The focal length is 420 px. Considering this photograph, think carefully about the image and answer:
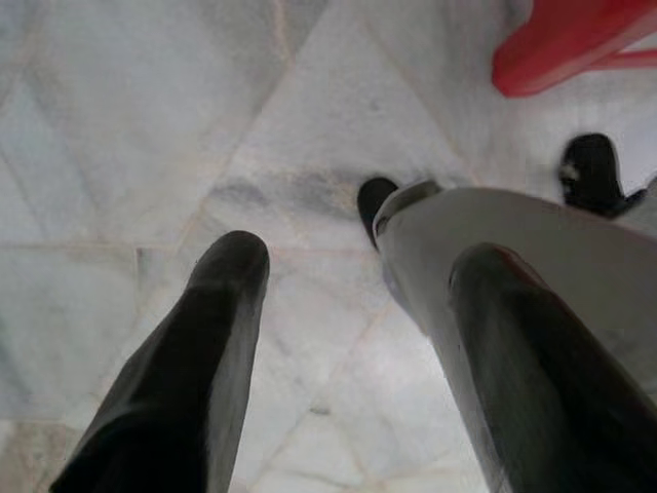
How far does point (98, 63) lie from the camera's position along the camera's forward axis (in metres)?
0.59

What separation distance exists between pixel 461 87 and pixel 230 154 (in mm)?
334

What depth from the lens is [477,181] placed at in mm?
588

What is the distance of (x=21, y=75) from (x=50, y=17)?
94mm

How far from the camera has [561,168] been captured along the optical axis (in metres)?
0.58

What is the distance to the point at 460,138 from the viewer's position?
579 mm

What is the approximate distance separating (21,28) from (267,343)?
1.895 ft

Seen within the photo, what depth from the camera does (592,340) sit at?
0.07 meters

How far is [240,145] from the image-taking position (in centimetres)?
59.7

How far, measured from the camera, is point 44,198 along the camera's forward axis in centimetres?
63.5

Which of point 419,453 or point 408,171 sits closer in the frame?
point 408,171

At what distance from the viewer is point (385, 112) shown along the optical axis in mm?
577

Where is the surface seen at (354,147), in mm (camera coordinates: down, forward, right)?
(-137, 588, 33)

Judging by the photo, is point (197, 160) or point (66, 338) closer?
point (197, 160)

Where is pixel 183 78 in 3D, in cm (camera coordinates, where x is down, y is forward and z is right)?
(-23.3, 58.6, -20.8)

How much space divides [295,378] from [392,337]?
16.8cm

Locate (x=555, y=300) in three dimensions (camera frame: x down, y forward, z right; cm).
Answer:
(1.0, 7.4, 4.0)

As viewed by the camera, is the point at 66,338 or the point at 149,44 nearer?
the point at 149,44

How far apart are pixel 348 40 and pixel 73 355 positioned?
2.139 feet

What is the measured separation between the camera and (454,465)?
68.0 centimetres

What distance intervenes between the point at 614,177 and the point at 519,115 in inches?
5.72
